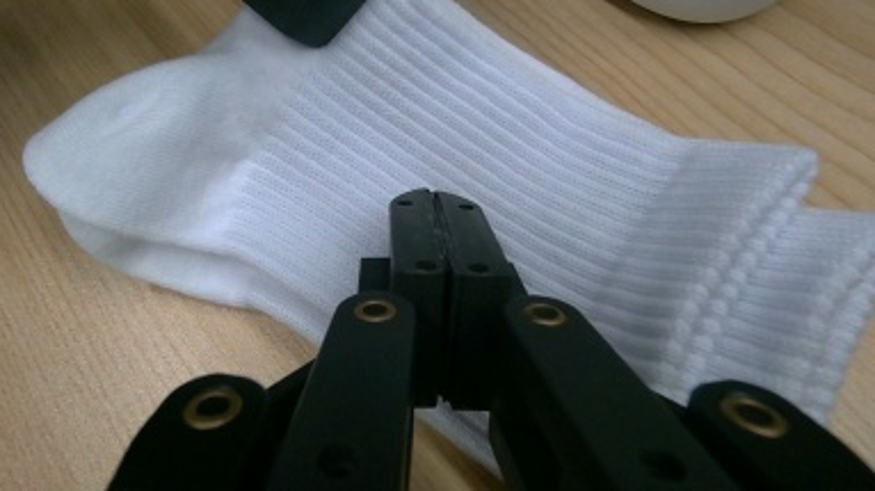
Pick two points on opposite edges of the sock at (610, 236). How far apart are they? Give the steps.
Actual size: about 16.1 cm
Opposite edges: (149, 67), (863, 329)
Size in pixels = sqrt((863 - 149)^2 + (329 - 67)^2) = 761 px
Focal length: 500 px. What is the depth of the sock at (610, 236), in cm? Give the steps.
Depth = focal length * actual size / size in pixels = 500 * 16.1 / 761 = 10.6 cm
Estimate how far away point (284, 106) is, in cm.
12.0
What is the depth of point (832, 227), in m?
0.097
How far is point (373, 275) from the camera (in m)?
0.083
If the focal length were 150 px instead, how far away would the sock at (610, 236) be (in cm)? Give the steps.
Depth = focal length * actual size / size in pixels = 150 * 16.1 / 761 = 3.2 cm
